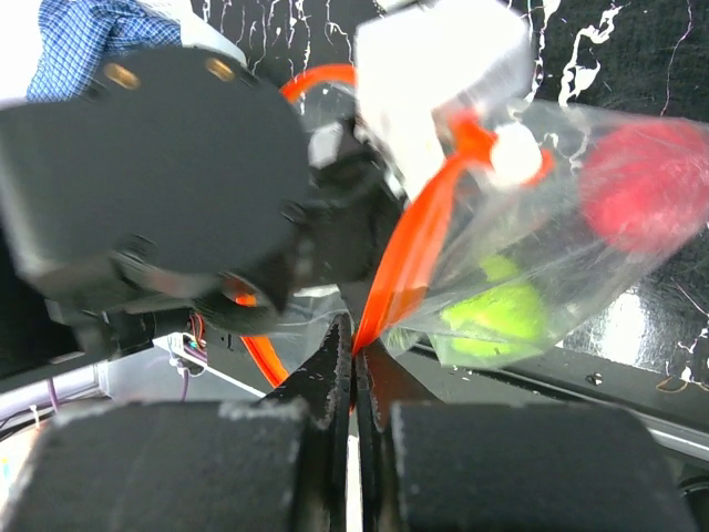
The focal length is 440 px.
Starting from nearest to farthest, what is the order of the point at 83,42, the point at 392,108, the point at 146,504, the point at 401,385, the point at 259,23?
the point at 146,504 < the point at 401,385 < the point at 392,108 < the point at 83,42 < the point at 259,23

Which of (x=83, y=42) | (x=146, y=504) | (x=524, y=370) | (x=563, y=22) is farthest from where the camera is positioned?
(x=83, y=42)

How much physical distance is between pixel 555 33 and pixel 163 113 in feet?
1.032

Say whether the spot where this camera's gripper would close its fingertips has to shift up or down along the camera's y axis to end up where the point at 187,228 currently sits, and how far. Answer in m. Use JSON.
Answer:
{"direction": "up", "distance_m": 0.028}

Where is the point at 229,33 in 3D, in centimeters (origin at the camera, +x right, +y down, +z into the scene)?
(-14.7, -27.0, 48.9)

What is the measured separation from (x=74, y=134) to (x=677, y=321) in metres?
0.354

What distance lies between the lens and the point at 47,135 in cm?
8.5

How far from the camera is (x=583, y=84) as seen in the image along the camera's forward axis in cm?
30.4

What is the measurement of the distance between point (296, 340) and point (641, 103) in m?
0.394

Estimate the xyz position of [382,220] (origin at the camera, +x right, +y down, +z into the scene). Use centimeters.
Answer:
(1.0, -2.2, 18.9)

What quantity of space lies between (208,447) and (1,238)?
0.146m

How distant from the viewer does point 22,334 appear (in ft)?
0.444

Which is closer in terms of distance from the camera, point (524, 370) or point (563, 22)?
point (563, 22)

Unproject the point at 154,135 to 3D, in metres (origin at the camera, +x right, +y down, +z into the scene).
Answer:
(-0.044, -0.029, 0.093)

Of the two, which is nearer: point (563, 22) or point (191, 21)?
point (563, 22)

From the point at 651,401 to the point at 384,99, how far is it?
31.2 cm

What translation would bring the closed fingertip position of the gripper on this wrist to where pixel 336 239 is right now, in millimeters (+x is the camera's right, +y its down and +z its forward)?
(-8, -32, 32)

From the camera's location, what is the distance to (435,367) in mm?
411

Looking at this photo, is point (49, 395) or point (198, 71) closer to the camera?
point (198, 71)

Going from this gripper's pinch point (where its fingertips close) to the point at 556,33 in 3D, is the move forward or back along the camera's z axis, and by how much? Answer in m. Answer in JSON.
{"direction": "forward", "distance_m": 0.159}

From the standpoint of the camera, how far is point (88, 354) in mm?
150

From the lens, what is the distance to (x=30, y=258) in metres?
0.083

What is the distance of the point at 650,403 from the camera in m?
0.322

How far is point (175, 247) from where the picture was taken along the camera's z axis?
93 mm

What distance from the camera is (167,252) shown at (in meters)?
0.092

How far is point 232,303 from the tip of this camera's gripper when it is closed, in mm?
42
